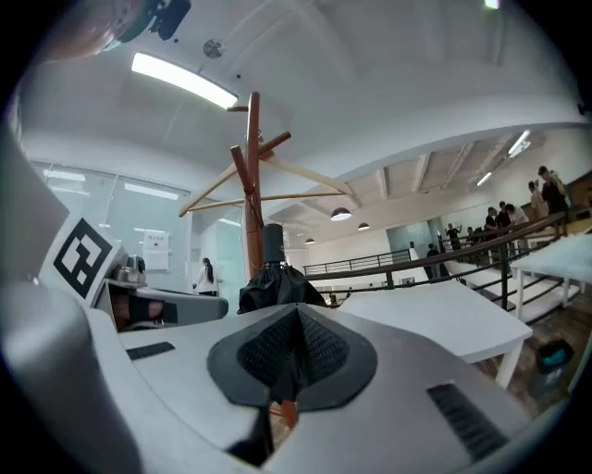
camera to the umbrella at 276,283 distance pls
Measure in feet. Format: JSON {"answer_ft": 0.5}
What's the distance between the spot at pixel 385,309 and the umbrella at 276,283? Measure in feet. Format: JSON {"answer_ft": 3.2}
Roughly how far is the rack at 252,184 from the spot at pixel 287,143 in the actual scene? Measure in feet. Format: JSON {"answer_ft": 8.1}
